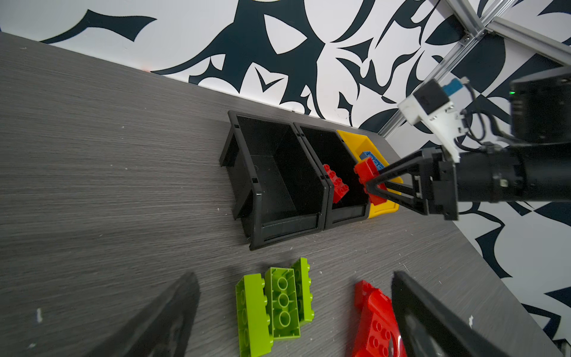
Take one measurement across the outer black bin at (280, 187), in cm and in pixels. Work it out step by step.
Real span ~ 18.3 cm
Edges: (256, 116), (291, 237)
Apparent span = sqrt((291 - 256)**2 + (237 - 116)**2) = 126 px
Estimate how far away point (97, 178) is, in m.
0.228
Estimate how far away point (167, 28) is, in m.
0.395
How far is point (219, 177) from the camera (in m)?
0.314
